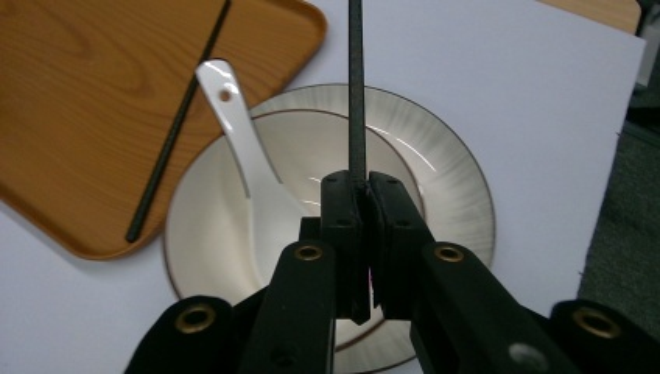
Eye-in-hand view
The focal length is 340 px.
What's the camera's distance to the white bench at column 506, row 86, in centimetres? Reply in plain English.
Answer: Looking through the camera, the white bench at column 506, row 86 is about 27.3 cm away.
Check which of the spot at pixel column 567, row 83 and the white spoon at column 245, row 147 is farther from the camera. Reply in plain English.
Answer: Between the spot at pixel column 567, row 83 and the white spoon at column 245, row 147, the one lying at greater depth is the spot at pixel column 567, row 83.
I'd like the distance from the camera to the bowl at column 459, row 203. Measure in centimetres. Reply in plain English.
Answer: Measured from the camera, the bowl at column 459, row 203 is 20.7 cm away.
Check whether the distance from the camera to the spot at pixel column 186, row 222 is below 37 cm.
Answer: yes
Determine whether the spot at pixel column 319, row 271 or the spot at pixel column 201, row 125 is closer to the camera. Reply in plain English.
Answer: In the comparison between the spot at pixel column 319, row 271 and the spot at pixel column 201, row 125, the closer to the camera is the spot at pixel column 319, row 271.
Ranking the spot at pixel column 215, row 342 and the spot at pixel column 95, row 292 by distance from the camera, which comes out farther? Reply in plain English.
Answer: Between the spot at pixel column 215, row 342 and the spot at pixel column 95, row 292, the one lying at greater depth is the spot at pixel column 95, row 292.
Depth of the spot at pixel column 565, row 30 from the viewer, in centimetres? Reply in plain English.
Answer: In this image, the depth of the spot at pixel column 565, row 30 is roughly 30.2 cm.
